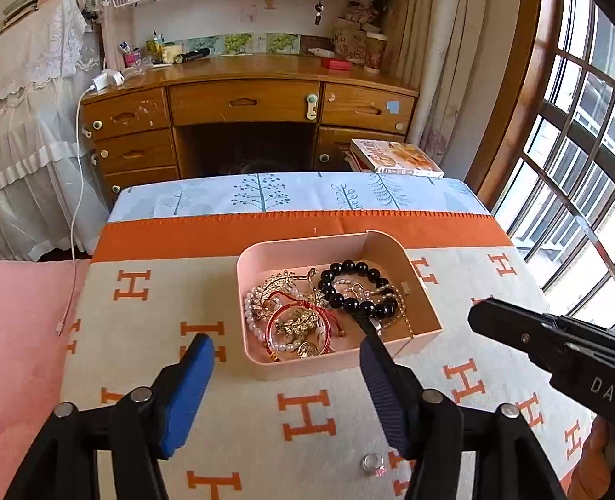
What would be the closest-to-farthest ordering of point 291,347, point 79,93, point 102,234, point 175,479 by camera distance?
point 175,479, point 291,347, point 102,234, point 79,93

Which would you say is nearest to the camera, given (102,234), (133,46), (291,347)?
(291,347)

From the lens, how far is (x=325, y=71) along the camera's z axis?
835 millimetres

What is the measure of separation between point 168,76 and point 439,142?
3.243 feet

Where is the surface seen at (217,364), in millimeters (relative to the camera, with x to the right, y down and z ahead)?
(-82, 106, 237)

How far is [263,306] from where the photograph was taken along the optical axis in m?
0.273

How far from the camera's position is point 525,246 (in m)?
0.793

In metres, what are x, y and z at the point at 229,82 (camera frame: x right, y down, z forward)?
(-0.229, -0.527, 0.748)

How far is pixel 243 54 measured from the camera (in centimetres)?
107.5

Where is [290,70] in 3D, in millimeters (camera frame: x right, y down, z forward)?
(-44, -600, 805)

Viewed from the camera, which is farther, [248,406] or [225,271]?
[225,271]

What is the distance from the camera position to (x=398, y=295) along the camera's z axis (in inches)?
11.71

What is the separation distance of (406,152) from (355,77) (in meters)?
0.307

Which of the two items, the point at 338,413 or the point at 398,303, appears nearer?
the point at 338,413

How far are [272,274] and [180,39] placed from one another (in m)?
1.325

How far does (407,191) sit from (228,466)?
469 millimetres

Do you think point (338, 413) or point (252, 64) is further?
point (252, 64)

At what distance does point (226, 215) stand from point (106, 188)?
972 mm

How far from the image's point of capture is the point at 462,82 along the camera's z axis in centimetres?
73.4

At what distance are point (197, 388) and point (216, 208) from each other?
331 mm

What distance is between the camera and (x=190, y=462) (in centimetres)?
17.1

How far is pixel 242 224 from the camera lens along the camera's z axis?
0.365m

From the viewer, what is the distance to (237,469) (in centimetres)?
17.4
